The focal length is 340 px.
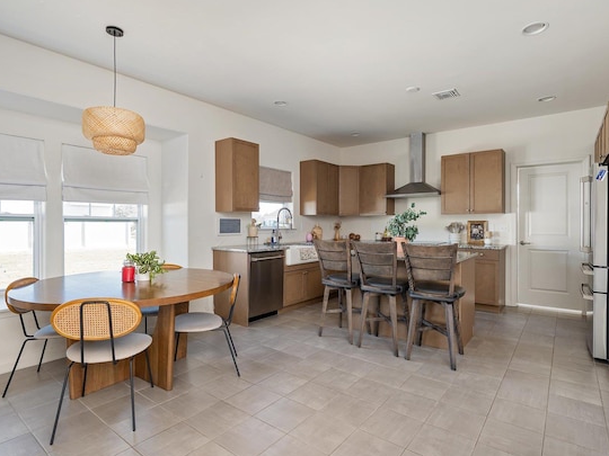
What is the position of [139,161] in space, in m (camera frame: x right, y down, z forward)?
(-2.02, -0.82, 4.23)

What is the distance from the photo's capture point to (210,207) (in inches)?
177

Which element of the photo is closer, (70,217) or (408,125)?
(70,217)

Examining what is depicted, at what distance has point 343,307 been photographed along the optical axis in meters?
4.14

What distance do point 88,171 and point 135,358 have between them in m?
2.10

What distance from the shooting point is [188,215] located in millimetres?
4205

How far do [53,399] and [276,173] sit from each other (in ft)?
12.7

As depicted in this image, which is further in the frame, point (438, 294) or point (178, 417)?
point (438, 294)

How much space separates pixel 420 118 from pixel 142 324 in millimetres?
4543

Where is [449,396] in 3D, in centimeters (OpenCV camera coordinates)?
(105, 122, 244)

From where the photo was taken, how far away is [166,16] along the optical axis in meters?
2.54

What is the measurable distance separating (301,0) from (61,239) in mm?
3221

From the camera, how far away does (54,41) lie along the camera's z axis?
9.49 ft

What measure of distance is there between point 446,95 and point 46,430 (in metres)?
4.71

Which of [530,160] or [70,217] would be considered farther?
[530,160]

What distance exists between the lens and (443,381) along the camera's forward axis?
268 cm

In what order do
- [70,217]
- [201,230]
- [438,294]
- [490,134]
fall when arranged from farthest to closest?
[490,134], [201,230], [70,217], [438,294]

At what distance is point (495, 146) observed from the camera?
5.17 meters

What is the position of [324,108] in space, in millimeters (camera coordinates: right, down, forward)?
(272, -1608, 4549)

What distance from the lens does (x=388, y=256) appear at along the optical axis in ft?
10.2

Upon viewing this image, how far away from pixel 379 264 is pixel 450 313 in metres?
0.74

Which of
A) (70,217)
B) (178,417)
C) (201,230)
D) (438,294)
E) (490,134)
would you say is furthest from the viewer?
(490,134)

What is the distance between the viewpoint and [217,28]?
269 cm
